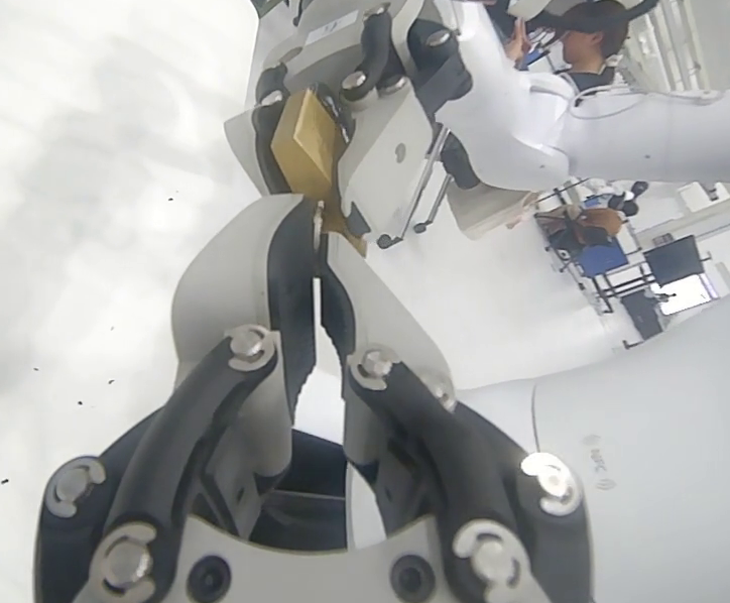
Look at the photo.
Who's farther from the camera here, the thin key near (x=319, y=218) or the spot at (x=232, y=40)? I think the spot at (x=232, y=40).
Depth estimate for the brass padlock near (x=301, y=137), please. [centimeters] That's 12.1 centimeters.
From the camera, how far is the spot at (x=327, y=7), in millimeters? I'd estimate 185 millimeters.
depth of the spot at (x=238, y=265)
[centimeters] Depth: 10.5 centimeters.
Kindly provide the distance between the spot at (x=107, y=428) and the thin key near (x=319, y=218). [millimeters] I'd say 202 millimeters.
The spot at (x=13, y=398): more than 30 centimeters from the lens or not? No
